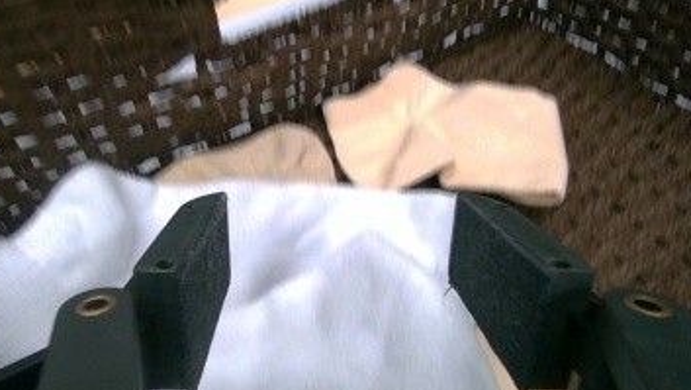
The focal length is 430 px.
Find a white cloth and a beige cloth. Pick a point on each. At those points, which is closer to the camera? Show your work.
White cloth: pixel (345, 355), depth ≈ 13.6 cm
Beige cloth: pixel (421, 126), depth ≈ 22.1 cm
Compare the depths: 13.6 < 22.1
Closer to the camera: white cloth
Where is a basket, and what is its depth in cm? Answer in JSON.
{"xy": [32, 49], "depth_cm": 14.8}
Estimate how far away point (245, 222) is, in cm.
17.2
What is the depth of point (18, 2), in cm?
13.7
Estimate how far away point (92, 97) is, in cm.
17.1
